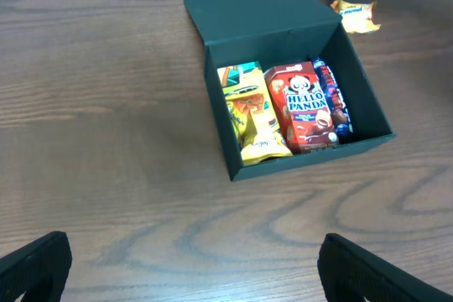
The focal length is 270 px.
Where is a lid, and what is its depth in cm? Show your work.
Pixel: (228, 19)
Edge pixels: (195, 22), (339, 22)
Size in the image = 339 − 195 = 144 px
Physical size ≈ 20.6 cm
Distance = focal length × physical size ÷ size in the image = 270 × 20.6 ÷ 144 = 38.6 cm
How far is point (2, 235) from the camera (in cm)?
37.7
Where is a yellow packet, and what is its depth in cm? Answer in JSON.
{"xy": [356, 13], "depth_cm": 44.6}
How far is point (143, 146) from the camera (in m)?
0.413
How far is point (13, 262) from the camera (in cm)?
6.9
